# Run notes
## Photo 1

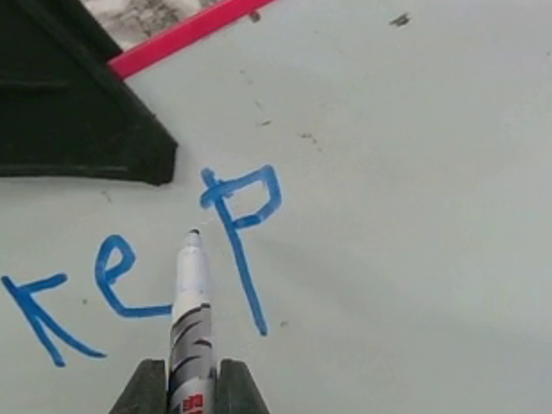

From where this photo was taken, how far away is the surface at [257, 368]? Approximately 22.0 cm.
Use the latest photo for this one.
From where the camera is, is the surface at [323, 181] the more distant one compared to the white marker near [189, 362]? Yes
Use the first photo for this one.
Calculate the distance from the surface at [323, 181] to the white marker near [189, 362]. Just about 8.1 cm.
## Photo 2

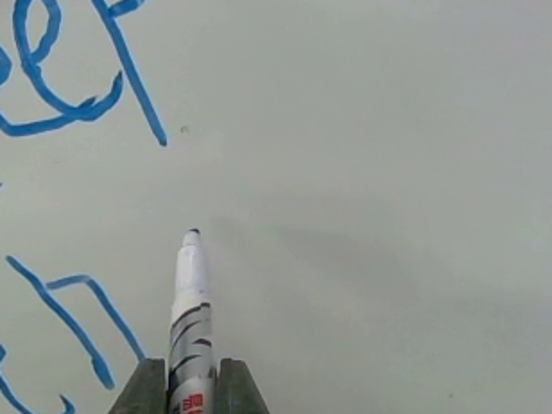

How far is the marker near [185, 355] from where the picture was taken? Around 13.6 cm.
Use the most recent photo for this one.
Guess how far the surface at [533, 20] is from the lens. Roughly 19.7 cm from the viewpoint.
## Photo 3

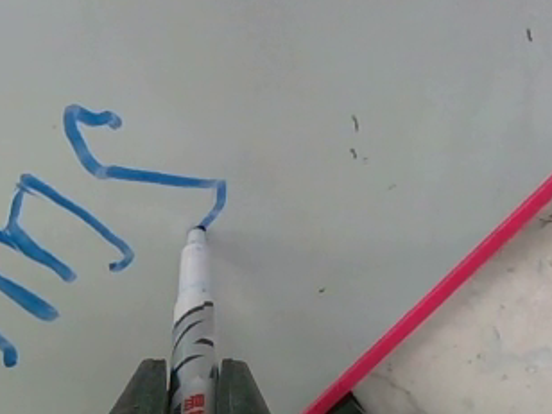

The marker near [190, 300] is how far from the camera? 15.5 cm, roughly.
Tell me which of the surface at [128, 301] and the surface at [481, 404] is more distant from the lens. The surface at [481, 404], I'd say.
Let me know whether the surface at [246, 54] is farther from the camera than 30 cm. No
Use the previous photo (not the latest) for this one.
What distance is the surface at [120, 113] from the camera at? I'd say 20.0 cm.
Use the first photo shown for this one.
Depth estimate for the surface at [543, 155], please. I'd estimate 20.1 cm.
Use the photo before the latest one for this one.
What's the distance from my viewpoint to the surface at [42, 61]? It's about 19.4 cm away.
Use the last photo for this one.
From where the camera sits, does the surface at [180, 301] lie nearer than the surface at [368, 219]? Yes
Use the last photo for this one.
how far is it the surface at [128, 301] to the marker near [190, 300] Looks like 3.9 cm.
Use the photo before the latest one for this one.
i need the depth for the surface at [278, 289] The camera is 22.3 cm from the surface at [278, 289].
